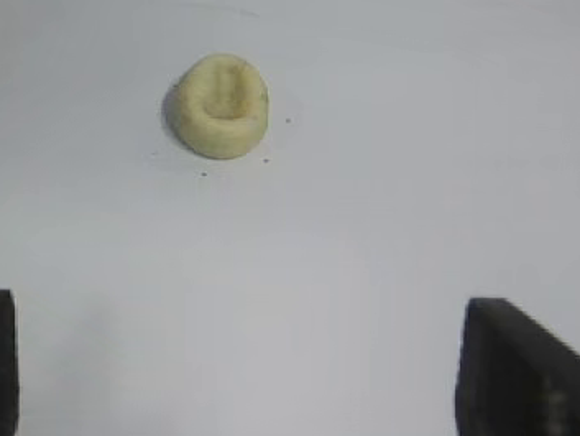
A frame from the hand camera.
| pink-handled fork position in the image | not found |
| pixel of the egg yolk pastry | (219, 106) |
